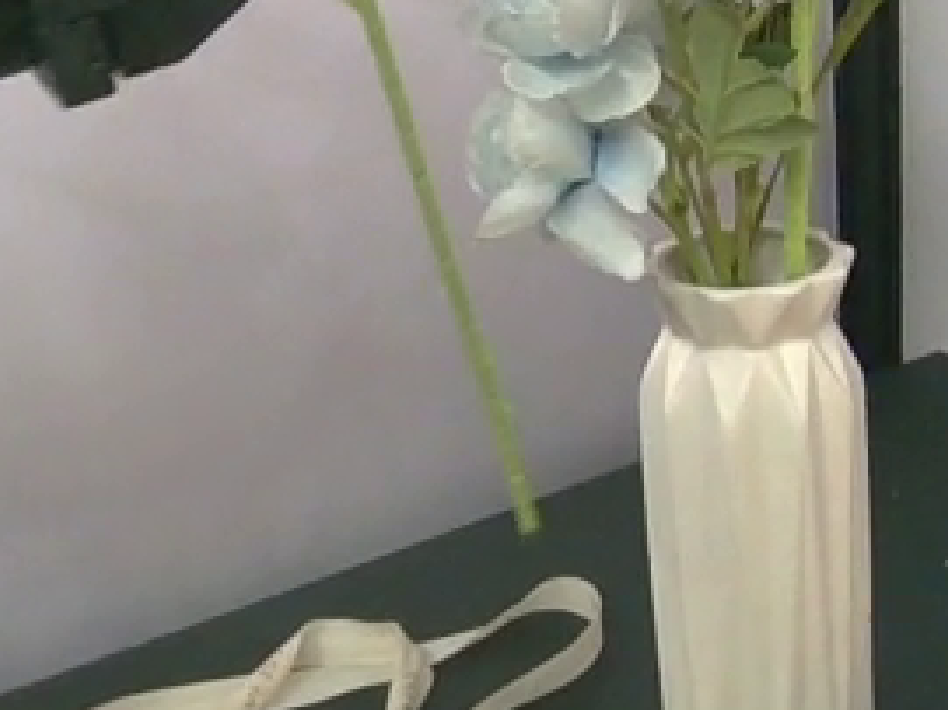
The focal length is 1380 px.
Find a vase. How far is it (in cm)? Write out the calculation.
Pixel: (757, 554)
Edges: (648, 557), (868, 548)
Apparent size = √((868 - 648)² + (557 - 548)²) = 220 px
Physical size ≈ 7.9 cm
Depth = focal length · physical size / apparent size = 1380 · 7.9 / 220 = 49.6 cm
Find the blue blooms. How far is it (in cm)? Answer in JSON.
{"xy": [582, 29], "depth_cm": 40.1}
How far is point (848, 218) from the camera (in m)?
0.919
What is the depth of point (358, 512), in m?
0.859
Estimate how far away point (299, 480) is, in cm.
83.8
